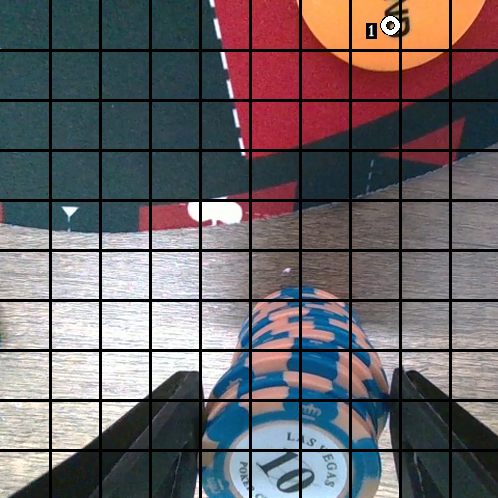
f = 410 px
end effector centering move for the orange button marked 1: Right 2.3 cm, then up 7.9 cm
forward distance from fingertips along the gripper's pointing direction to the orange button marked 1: 4.1 cm
